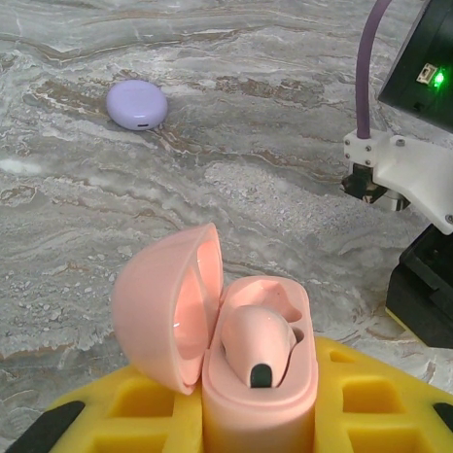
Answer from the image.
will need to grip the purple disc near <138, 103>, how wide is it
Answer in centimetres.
Around 4.9 cm
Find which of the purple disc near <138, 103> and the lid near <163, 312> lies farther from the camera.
The purple disc
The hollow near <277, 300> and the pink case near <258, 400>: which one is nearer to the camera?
The pink case
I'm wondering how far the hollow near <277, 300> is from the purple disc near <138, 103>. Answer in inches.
Around 10.4 in
